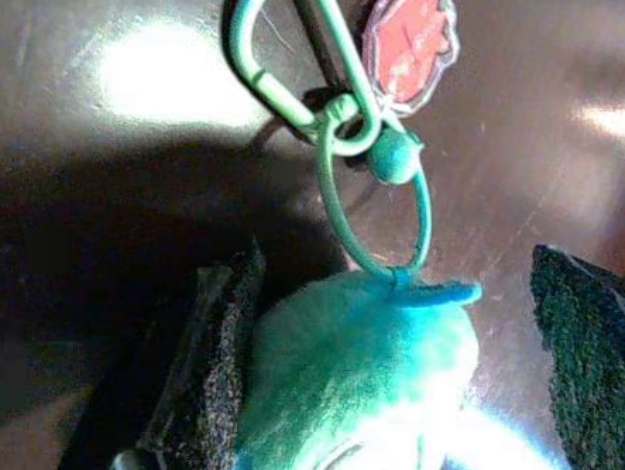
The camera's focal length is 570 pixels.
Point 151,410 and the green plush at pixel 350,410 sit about 3.3 cm from each other.
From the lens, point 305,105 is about 10.8 cm away.
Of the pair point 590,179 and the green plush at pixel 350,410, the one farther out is point 590,179.
